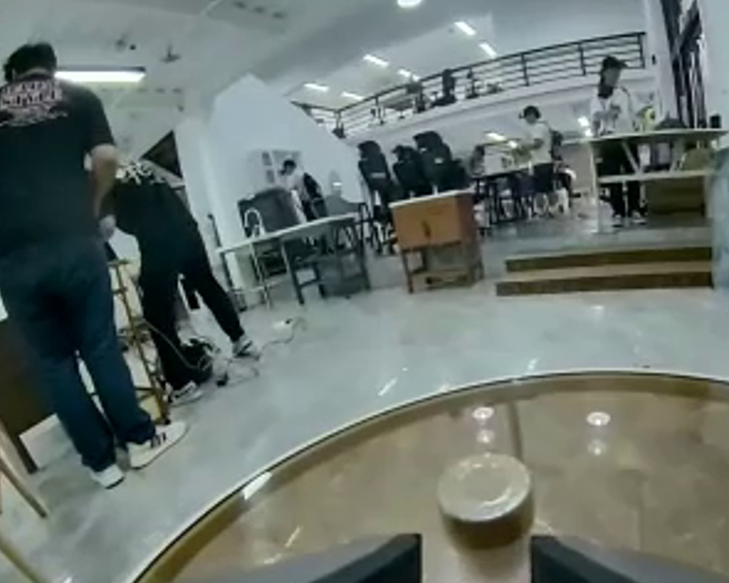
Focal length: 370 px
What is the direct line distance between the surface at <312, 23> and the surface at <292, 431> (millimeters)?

about 3865mm

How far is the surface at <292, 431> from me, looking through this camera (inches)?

about 53.0in

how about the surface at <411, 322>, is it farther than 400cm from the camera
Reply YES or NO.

NO

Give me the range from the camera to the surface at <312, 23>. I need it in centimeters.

about 355.2cm

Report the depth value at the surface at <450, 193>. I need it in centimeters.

about 276.4cm

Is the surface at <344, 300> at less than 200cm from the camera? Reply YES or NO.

NO

